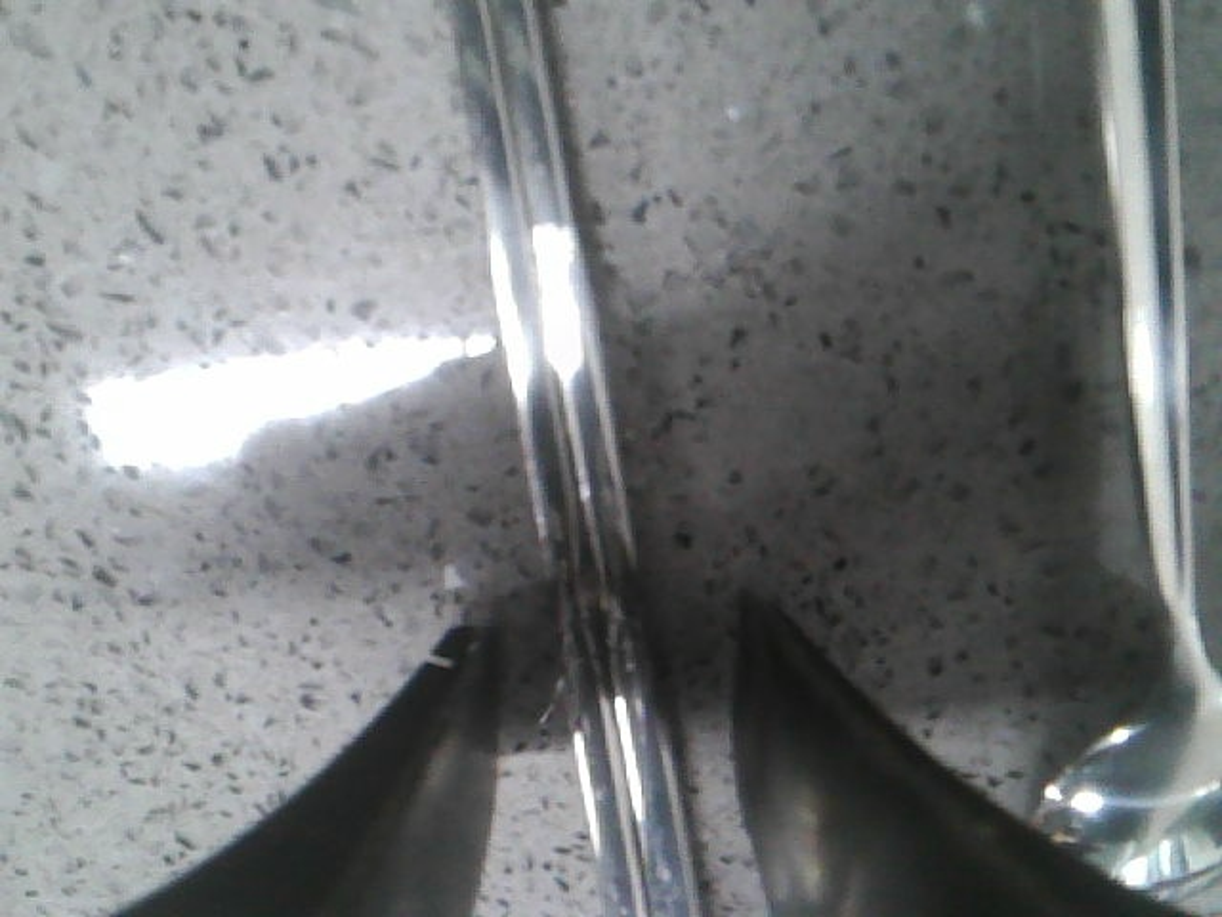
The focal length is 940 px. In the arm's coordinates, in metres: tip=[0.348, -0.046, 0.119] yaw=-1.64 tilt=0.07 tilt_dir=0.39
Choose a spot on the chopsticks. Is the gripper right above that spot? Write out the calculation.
Chopsticks: at (575, 480)
Spot straight below the gripper: (630, 659)
Error right in the image ≈ -0.006 m
Error up in the image ≈ 0.026 m
Image right, in the arm's axes = (cos(yaw), sin(yaw)) = (cos(-1.64), sin(-1.64)) = (-0.069, -0.998)
Image up, in the arm's axes = (-sin(yaw), cos(yaw)) = (0.998, -0.069)
Move = error right × image right + error up × image up = -0.006 × (-0.069, -0.998) + 0.026 × (0.998, -0.069) = (0.026, 0.004) m
New position = tip + move = (0.348, -0.046) + (0.026, 0.004) = (0.374, -0.042) m
Length of the move = √(0.026² + 0.004²) = 0.026 m
Lined up (within 0.02 m)? 0.026 ≥ 0.02, so no
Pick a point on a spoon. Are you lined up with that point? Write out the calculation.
Spoon: at (1156, 480)
Spot straight below the gripper: (630, 659)
Error right in the image ≈ 0.066 m
Error up in the image ≈ 0.024 m
Image right, in the arm's axes = (cos(yaw), sin(yaw)) = (cos(-1.64), sin(-1.64)) = (-0.069, -0.998)
Image up, in the arm's axes = (-sin(yaw), cos(yaw)) = (0.998, -0.069)
Move = error right × image right + error up × image up = 0.066 × (-0.069, -0.998) + 0.024 × (0.998, -0.069) = (0.019, -0.068) m
New position = tip + move = (0.348, -0.046) + (0.019, -0.068) = (0.367, -0.114) m
Length of the move = √(0.019² + (-0.068)²) = 0.071 m
Lined up (within 0.02 m)? 0.071 ≥ 0.02, so no
